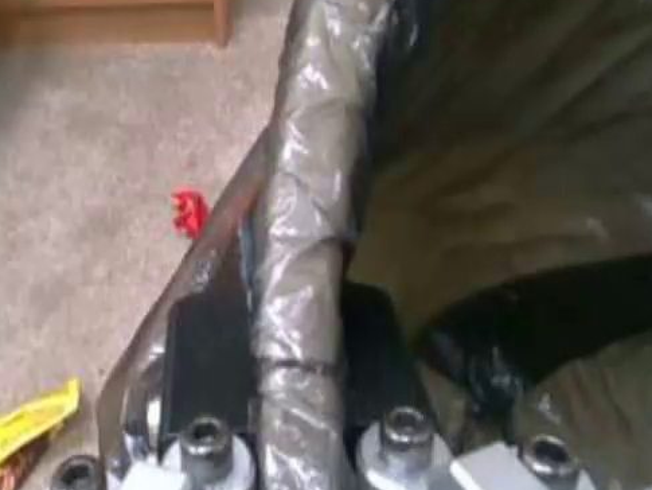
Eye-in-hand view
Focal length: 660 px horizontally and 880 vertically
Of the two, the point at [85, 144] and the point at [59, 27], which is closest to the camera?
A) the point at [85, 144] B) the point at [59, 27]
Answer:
A)
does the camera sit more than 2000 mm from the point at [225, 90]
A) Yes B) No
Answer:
B)
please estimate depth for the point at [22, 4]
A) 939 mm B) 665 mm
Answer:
A)
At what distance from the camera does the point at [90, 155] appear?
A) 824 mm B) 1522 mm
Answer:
A)
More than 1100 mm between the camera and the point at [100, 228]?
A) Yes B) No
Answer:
B)
